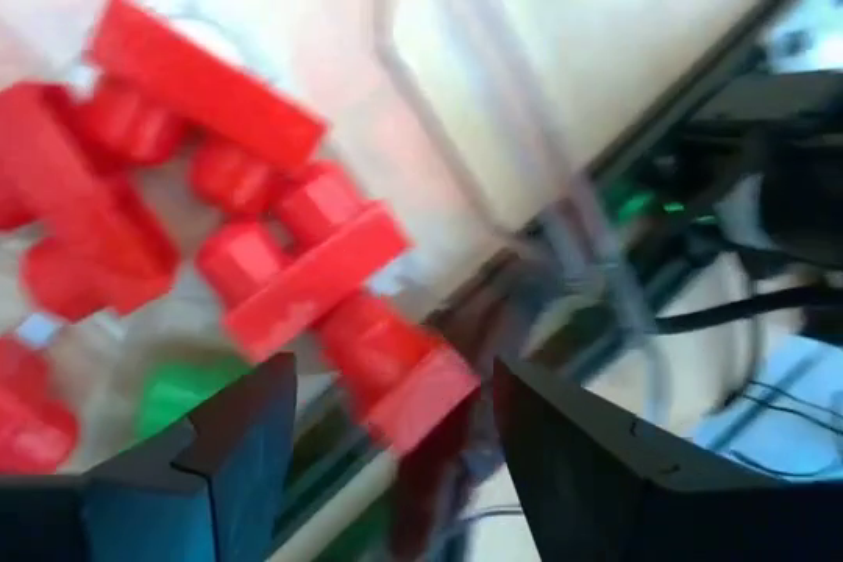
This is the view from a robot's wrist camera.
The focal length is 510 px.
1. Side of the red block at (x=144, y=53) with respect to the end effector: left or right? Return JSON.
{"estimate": "left"}
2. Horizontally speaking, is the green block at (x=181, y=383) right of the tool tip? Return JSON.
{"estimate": false}
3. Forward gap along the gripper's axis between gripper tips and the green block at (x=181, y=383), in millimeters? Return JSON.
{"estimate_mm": 49}
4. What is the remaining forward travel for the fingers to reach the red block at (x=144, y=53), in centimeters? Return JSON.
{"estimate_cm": 4.8}
